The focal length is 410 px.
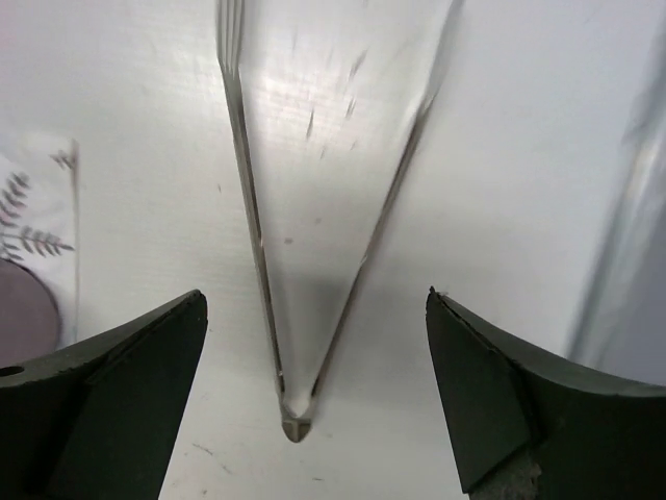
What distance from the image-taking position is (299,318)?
0.865 feet

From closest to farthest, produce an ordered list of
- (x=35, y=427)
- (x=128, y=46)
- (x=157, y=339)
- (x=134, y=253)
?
(x=35, y=427) < (x=157, y=339) < (x=128, y=46) < (x=134, y=253)

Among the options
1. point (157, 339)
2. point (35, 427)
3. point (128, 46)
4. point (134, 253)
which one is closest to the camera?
point (35, 427)

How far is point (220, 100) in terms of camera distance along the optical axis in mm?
233

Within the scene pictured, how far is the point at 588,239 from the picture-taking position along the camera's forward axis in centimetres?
25.3

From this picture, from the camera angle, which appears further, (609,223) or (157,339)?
(609,223)

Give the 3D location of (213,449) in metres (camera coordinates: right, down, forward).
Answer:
(-0.085, 0.137, 0.286)

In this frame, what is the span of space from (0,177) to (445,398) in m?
0.28

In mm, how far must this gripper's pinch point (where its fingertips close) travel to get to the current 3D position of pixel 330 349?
128

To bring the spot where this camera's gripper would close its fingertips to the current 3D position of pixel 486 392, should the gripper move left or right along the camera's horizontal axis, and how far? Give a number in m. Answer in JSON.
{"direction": "right", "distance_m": 0.042}

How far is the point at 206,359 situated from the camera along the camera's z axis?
10.64 inches

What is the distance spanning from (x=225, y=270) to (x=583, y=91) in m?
0.24

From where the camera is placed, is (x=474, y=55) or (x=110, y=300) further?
(x=110, y=300)

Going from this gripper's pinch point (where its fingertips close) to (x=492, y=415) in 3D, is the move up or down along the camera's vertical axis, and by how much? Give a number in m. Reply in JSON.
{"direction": "down", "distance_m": 0.019}

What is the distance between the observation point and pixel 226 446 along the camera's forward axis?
286 mm

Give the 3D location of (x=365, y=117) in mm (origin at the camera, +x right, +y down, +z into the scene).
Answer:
(19, -81, 236)

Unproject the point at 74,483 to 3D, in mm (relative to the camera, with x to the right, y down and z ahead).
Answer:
(-49, 43, 76)

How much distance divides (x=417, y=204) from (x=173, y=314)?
0.554 feet

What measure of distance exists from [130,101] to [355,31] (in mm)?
134

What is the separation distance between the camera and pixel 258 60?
0.748 ft

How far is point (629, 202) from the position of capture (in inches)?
10.01

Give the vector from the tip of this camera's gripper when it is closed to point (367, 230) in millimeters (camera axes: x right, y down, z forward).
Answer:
(27, -32, 101)

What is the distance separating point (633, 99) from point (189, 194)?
26.7cm

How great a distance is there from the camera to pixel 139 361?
98 mm

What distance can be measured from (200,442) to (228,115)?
0.22 meters

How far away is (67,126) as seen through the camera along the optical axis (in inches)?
9.25
